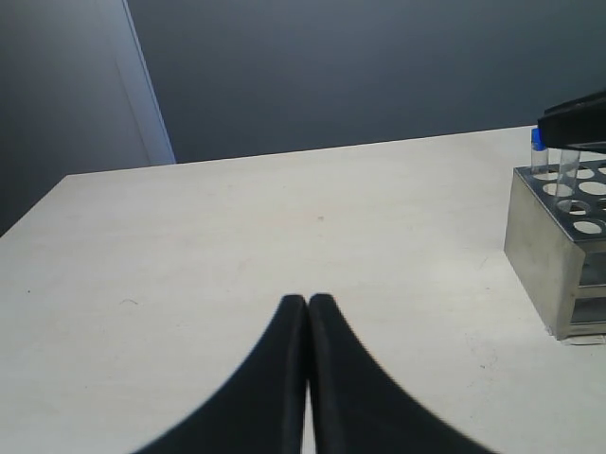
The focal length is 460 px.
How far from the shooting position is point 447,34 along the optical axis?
0.935 metres

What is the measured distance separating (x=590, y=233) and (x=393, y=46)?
2.338 ft

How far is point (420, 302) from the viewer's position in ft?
1.312

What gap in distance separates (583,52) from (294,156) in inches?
26.12

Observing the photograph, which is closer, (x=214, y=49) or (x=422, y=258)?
(x=422, y=258)

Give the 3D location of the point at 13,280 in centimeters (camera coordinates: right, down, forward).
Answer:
(-31.2, 8.1, 51.1)

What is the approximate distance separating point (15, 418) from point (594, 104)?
1.462 feet

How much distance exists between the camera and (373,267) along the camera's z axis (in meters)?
0.450

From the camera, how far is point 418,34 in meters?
0.934

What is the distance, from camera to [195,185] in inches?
26.13

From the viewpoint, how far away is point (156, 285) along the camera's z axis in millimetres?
471

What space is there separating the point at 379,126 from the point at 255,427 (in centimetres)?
102.0

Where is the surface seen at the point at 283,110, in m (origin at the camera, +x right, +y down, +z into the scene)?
(-0.039, -0.210, 1.021)

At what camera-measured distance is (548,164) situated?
40.4 cm

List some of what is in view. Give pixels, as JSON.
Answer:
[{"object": "blue-capped tube", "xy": [538, 140]}]

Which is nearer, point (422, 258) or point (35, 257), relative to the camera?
point (422, 258)

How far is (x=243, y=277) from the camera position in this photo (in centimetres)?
46.5

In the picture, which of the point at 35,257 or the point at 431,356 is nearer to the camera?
the point at 431,356
